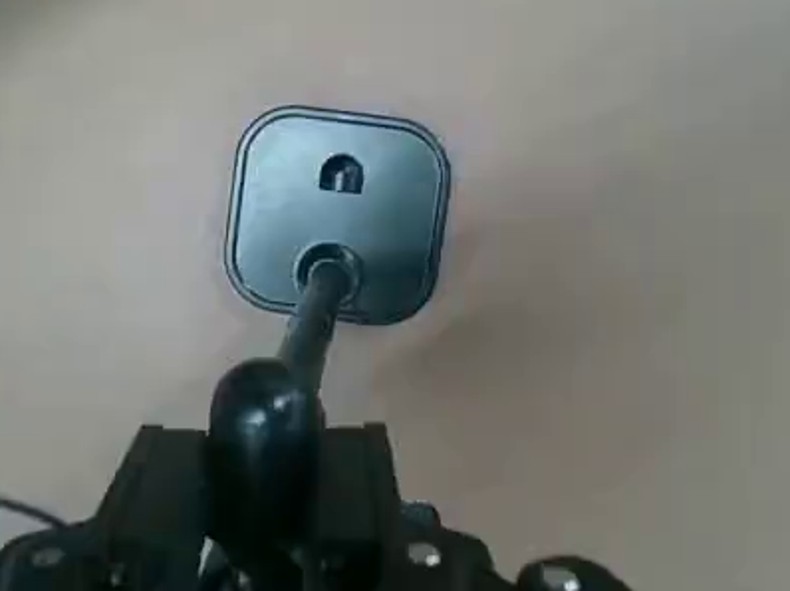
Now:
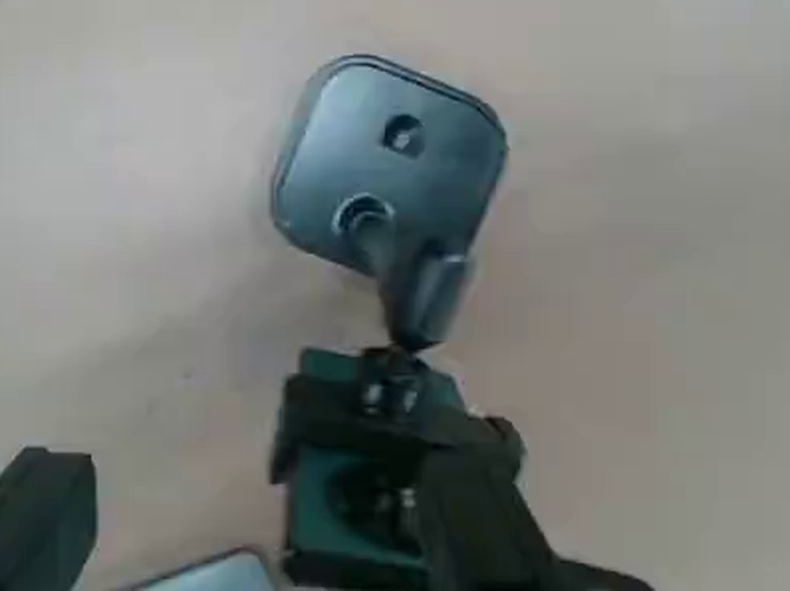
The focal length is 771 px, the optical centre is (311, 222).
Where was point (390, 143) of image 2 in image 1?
[329, 186]
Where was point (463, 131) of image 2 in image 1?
[401, 156]
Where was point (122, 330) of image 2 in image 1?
[121, 425]
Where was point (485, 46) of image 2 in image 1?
[405, 66]
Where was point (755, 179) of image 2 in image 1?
[724, 127]
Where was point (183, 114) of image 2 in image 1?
[130, 205]
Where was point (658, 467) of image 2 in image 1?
[700, 450]
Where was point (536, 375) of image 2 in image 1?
[544, 382]
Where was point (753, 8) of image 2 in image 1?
out of view
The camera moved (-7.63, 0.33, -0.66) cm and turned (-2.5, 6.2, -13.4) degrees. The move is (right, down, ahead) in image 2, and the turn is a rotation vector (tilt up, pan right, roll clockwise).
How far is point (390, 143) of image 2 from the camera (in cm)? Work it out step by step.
Match in image 1: (329, 186)
Lens distortion: small
With the camera's turn undone = (329, 186) rotated by (2.5, -6.2, 13.4) degrees = (258, 148)
Parallax in x = 258 − 390 = -132 px
Pixels from centre = 258 − 311 = -53 px
Depth = (focal length × move right − pixels from centre × move ahead) / parallax = (771 × (-7.63) − (-53) × (-0.66)) / (-132) = (-5882.73 − 34.98) / (-132) = -5917.71 / (-132) = 44.8 cm
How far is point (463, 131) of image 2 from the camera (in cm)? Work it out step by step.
Match in image 1: (401, 156)
Lens distortion: small
With the camera's turn undone = (401, 156) rotated by (2.5, -6.2, 13.4) degrees = (335, 136)
Parallax in x = 335 − 463 = -128 px
Pixels from centre = 335 − 311 = 24 px
Depth = (focal length × move right − pixels from centre × move ahead) / parallax = (771 × (-7.63) − 24 × (-0.66)) / (-128) = (-5882.73 − (-15.84)) / (-128) = -5866.89 / (-128) = 45.8 cm
